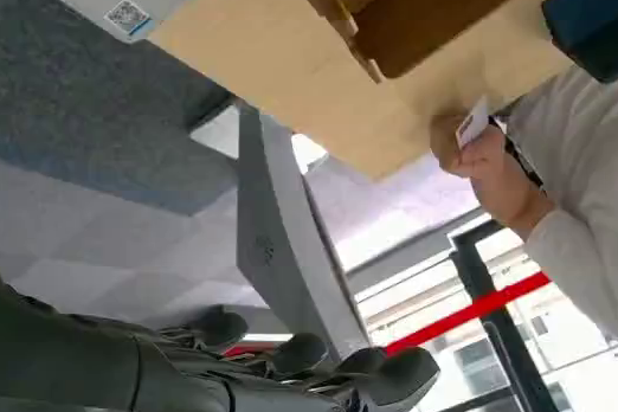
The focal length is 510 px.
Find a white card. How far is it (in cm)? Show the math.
Location: (474, 124)
Edges: (459, 145), (487, 106)
Size in pixels = √((487 − 459)² + (145 − 106)²) = 48 px
True size ≈ 6.5 cm
Depth = focal length × true size / size in pixels = 510 × 6.5 / 48 = 69.1 cm
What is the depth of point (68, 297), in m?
2.612
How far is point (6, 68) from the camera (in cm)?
127.0
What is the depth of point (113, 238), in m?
2.227
